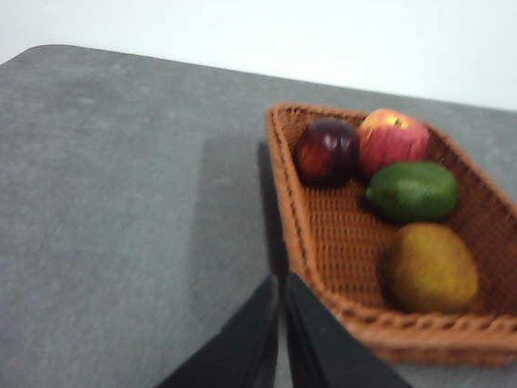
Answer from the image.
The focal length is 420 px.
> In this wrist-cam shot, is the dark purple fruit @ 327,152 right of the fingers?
Yes.
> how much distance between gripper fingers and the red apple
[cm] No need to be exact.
29 centimeters.
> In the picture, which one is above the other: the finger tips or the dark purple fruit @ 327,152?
The dark purple fruit @ 327,152 appears above the finger tips in the picture.
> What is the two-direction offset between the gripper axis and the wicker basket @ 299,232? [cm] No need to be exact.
The alignment correction needed for the wicker basket @ 299,232 in gripper coordinates is 1 centimeter to the right and 4 centimeters down.
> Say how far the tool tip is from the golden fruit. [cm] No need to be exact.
17 centimeters.
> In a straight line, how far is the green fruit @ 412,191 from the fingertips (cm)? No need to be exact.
25 centimeters.
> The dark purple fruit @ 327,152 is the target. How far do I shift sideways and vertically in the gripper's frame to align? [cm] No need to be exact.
Move 4 centimeters to the right and 3 centimeters down.
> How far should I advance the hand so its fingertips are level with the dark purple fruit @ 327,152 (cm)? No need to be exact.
26 centimeters.
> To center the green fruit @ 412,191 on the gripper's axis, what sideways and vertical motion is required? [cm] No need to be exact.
In the gripper's own frame, pointing the fingers straight at the green fruit @ 412,191 calls for a shift of 11 centimeters to the right and 5 centimeters down.
